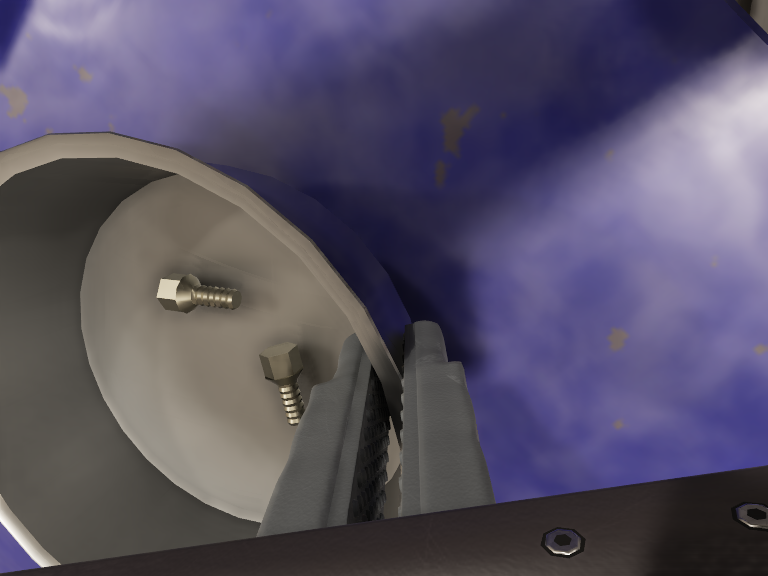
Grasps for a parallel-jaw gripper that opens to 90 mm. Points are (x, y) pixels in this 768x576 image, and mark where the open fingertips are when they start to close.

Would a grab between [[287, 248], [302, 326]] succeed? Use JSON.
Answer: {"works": false, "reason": "misses"}

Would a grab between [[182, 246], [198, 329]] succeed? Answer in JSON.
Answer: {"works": true}

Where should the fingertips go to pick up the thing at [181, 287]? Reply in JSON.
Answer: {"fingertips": [[206, 244], [216, 334]]}

